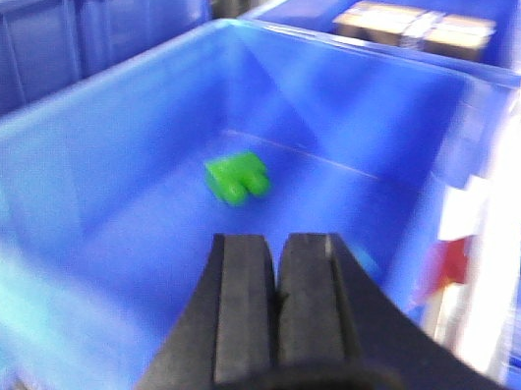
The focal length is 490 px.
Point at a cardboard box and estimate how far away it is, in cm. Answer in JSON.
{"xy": [450, 35], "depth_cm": 88.2}
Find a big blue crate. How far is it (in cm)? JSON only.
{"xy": [21, 56], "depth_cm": 63.9}
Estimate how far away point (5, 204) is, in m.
0.387
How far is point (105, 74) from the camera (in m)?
0.463
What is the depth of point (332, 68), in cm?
59.5
